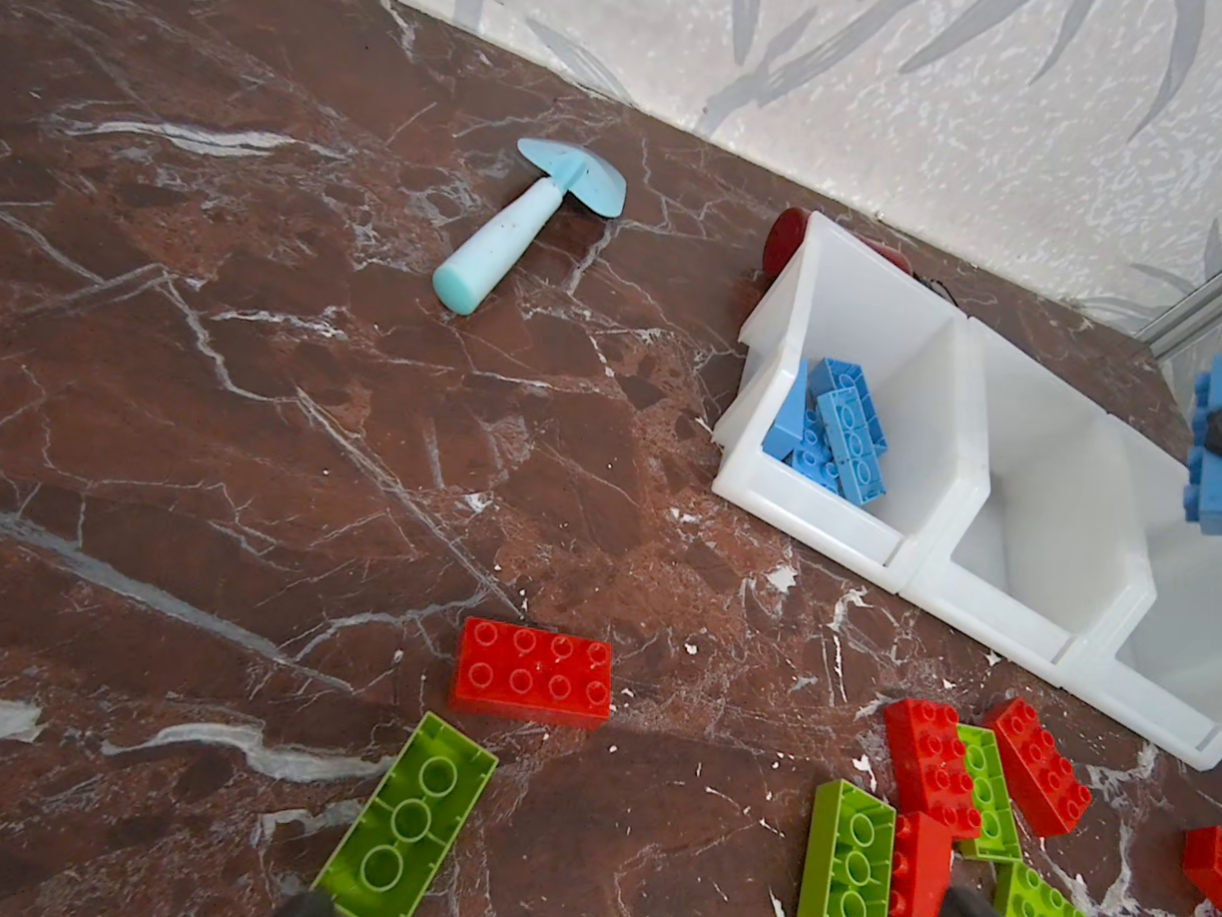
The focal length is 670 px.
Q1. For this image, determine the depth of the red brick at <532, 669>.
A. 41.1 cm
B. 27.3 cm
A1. B. 27.3 cm

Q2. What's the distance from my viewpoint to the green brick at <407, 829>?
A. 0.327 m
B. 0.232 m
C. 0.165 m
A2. B. 0.232 m

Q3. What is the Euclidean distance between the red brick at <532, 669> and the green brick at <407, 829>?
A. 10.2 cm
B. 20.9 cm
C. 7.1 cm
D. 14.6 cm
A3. C. 7.1 cm

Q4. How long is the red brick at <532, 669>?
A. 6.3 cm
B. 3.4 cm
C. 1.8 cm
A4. A. 6.3 cm

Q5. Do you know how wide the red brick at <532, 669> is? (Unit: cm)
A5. 3.2 cm

